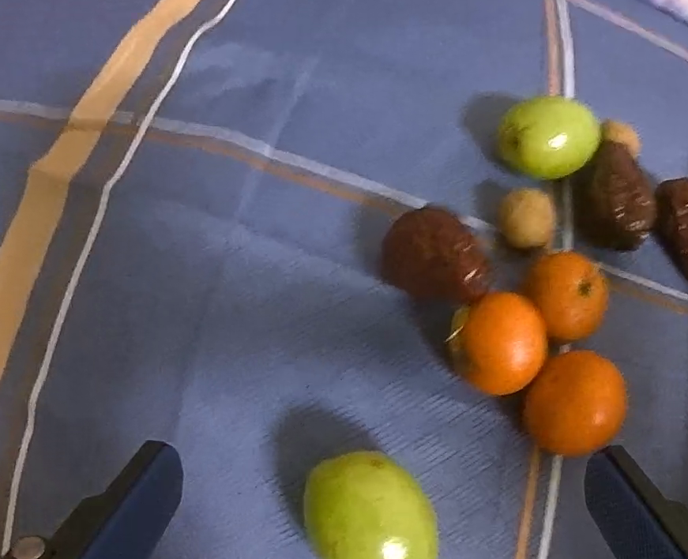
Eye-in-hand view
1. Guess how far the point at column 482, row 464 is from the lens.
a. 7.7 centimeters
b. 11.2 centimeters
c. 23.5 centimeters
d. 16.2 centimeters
d.
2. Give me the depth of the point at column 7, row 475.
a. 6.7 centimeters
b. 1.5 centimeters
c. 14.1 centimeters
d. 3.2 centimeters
c.
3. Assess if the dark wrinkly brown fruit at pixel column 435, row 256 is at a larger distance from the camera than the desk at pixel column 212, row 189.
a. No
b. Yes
a.
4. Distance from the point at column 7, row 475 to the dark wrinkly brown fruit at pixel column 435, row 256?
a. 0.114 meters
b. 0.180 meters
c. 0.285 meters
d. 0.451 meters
b.
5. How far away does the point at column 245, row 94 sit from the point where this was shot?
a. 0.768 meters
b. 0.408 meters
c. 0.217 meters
c.
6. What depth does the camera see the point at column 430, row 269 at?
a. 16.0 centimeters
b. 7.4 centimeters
a.
